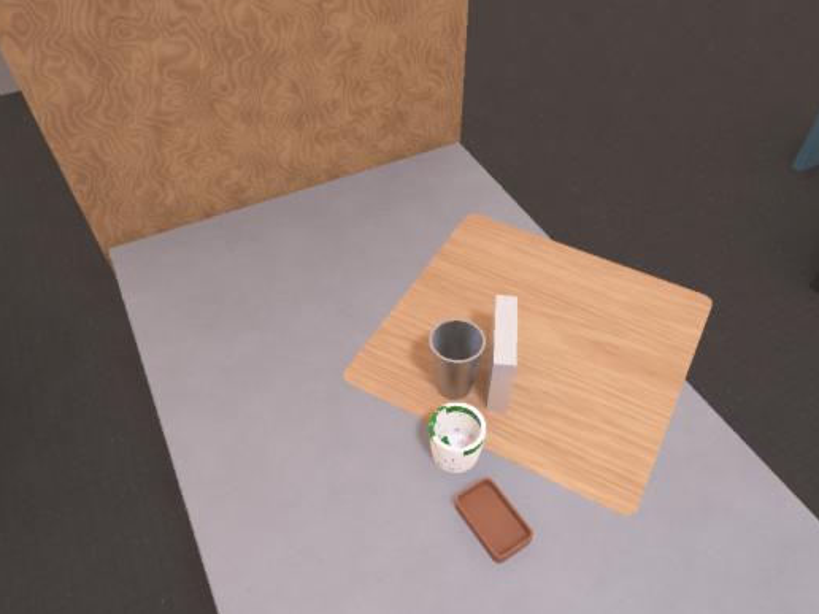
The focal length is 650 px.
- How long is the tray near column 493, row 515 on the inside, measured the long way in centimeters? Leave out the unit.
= 8
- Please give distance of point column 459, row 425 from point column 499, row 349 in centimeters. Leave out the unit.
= 11
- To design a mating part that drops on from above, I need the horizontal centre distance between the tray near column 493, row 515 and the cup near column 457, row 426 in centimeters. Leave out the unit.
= 10
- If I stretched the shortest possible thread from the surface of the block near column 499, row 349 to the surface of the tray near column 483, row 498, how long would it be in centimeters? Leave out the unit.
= 10
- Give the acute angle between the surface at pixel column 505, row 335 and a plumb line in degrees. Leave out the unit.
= 90
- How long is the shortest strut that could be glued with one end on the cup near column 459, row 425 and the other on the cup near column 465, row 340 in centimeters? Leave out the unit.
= 4
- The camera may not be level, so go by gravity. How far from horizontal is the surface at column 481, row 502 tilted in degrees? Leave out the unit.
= 0
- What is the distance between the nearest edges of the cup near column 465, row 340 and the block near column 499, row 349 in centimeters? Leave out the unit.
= 1
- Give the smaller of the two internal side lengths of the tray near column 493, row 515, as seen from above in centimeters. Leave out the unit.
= 5
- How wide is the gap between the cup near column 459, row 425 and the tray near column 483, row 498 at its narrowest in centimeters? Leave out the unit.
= 2
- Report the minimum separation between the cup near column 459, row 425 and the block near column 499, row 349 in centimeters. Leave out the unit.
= 4
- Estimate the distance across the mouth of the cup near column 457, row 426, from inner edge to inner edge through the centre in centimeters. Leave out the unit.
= 6
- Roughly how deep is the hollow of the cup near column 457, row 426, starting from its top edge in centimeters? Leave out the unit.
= 6
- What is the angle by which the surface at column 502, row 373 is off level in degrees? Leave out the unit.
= 89
